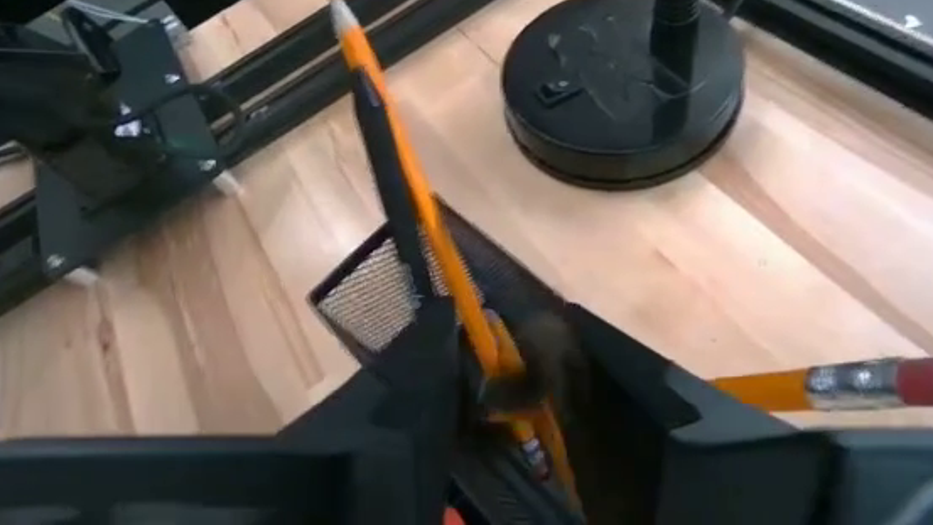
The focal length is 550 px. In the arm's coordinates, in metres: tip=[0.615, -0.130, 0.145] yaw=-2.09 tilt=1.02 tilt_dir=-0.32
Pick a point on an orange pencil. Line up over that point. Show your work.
Orange pencil: pixel (889, 382)
Going straight down, the gripper lands at: (592, 467)
Offset right in the picture ≈ 0.058 m
Offset up in the picture ≈ -0.020 m (measured parallel to the ground, though from here the point appears above the landing spot)
Picture right, in the arm's axes = (cos(yaw), sin(yaw)) = (cos(-2.09), sin(-2.09)) = (-0.496, -0.868)
Picture up, in the arm's axes = (-sin(yaw), cos(yaw)) = (0.868, -0.496)
Move = offset right × picture right + offset up × picture up = 0.058 × (-0.496, -0.868) + (-0.020) × (0.868, -0.496) = (-0.046, -0.040) m
New position = tip + move = (0.615, -0.130) + (-0.046, -0.040) = (0.569, -0.170) m
Distance to move = √((-0.046)² + (-0.040)²) = 0.061 m
Lined up before the move (within 0.02 m)? 0.061 ≥ 0.02, so no
